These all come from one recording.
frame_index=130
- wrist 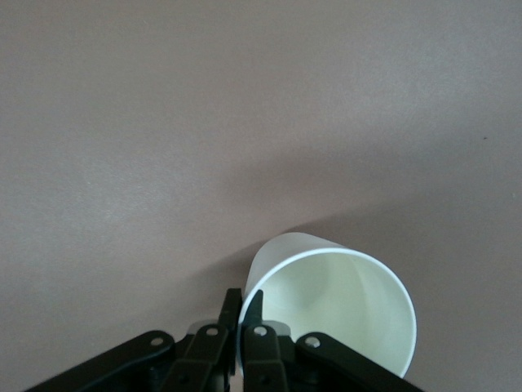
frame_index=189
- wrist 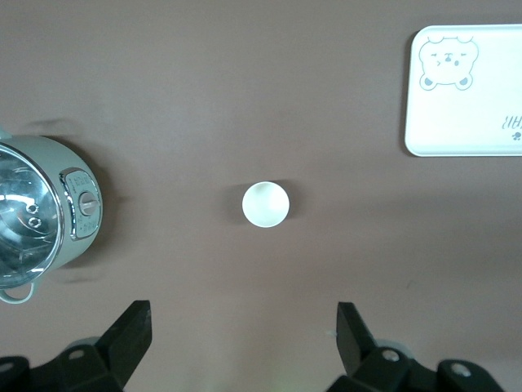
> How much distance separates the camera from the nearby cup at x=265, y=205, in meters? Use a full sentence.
Looking through the camera, the nearby cup at x=265, y=205 is about 0.518 m away.
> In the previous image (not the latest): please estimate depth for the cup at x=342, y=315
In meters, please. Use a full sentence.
The cup at x=342, y=315 lies at roughly 0.198 m from the camera.
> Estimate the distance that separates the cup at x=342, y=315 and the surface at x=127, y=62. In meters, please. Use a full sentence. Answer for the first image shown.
Taking depth into account, the cup at x=342, y=315 and the surface at x=127, y=62 are 0.221 m apart.
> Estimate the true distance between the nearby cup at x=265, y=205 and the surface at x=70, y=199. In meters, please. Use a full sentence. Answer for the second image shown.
The 3D distance between the nearby cup at x=265, y=205 and the surface at x=70, y=199 comes to 0.308 m.
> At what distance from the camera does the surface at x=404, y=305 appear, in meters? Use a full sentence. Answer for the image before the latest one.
Measured from the camera, the surface at x=404, y=305 is 0.145 m away.
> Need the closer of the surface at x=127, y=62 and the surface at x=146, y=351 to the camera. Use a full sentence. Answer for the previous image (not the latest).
In the comparison between the surface at x=127, y=62 and the surface at x=146, y=351, the closer to the camera is the surface at x=146, y=351.
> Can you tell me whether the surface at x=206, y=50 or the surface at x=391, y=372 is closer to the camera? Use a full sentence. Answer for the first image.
Of the surface at x=206, y=50 and the surface at x=391, y=372, the shallower in depth is the surface at x=391, y=372.
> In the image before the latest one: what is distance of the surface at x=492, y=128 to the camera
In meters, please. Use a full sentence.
The depth of the surface at x=492, y=128 is 0.236 m.
